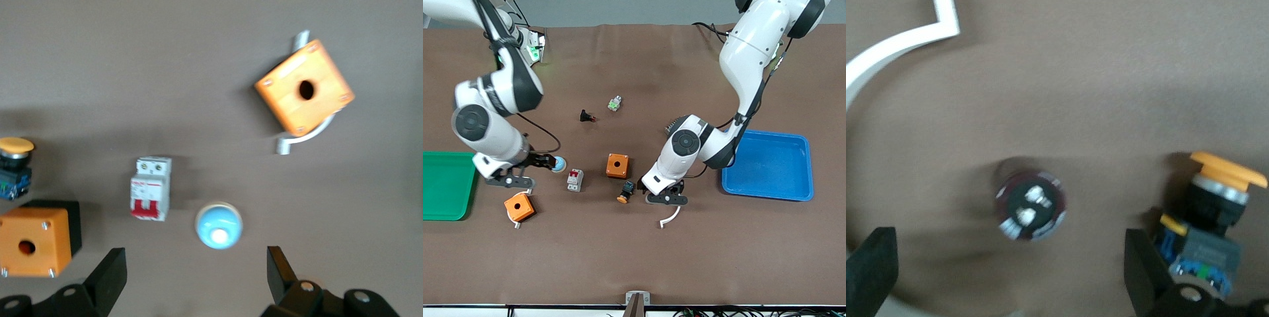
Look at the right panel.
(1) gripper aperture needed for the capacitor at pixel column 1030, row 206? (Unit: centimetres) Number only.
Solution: 2.9
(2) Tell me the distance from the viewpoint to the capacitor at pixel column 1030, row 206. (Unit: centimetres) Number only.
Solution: 15.9
